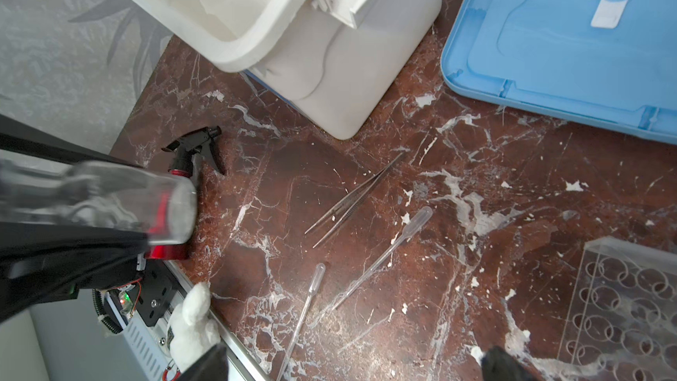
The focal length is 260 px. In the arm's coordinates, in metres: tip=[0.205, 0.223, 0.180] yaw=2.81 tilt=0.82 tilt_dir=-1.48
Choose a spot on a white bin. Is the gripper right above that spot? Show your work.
White bin: at (323, 32)
Where the gripper would land: (424, 310)
Error right in the image ≈ -0.032 m
Error up in the image ≈ 0.181 m
Image right, in the arm's axes = (cos(yaw), sin(yaw)) = (cos(2.81), sin(2.81)) = (-0.946, 0.326)
Image up, in the arm's axes = (-sin(yaw), cos(yaw)) = (-0.326, -0.946)
Move = error right × image right + error up × image up = -0.032 × (-0.946, 0.326) + 0.181 × (-0.326, -0.946) = (-0.029, -0.182) m
New position = tip + move = (0.205, 0.223) + (-0.029, -0.182) = (0.176, 0.041) m
Distance to move = √((-0.029)² + (-0.182)²) = 0.184 m
Lined up (within 0.02 m)? 0.184 ≥ 0.02, so no
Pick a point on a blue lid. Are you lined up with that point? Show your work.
Blue lid: at (644, 78)
Where the gripper would land: (424, 310)
Error right in the image ≈ 0.189 m
Error up in the image ≈ 0.171 m
Image right, in the arm's axes = (cos(yaw), sin(yaw)) = (cos(2.81), sin(2.81)) = (-0.946, 0.326)
Image up, in the arm's axes = (-sin(yaw), cos(yaw)) = (-0.326, -0.946)
Move = error right × image right + error up × image up = 0.189 × (-0.946, 0.326) + 0.171 × (-0.326, -0.946) = (-0.235, -0.100) m
New position = tip + move = (0.205, 0.223) + (-0.235, -0.100) = (-0.030, 0.123) m
Distance to move = √((-0.235)² + (-0.100)²) = 0.255 m
Lined up (within 0.02 m)? 0.255 ≥ 0.02, so no
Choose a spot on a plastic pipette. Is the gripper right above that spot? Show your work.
Plastic pipette: at (422, 216)
Where the gripper would land: (424, 310)
Error right in the image ≈ 0.007 m
Error up in the image ≈ 0.081 m
Image right, in the arm's axes = (cos(yaw), sin(yaw)) = (cos(2.81), sin(2.81)) = (-0.946, 0.326)
Image up, in the arm's axes = (-sin(yaw), cos(yaw)) = (-0.326, -0.946)
Move = error right × image right + error up × image up = 0.007 × (-0.946, 0.326) + 0.081 × (-0.326, -0.946) = (-0.033, -0.074) m
New position = tip + move = (0.205, 0.223) + (-0.033, -0.074) = (0.172, 0.149) m
Distance to move = √((-0.033)² + (-0.074)²) = 0.081 m
Lined up (within 0.02 m)? 0.081 ≥ 0.02, so no
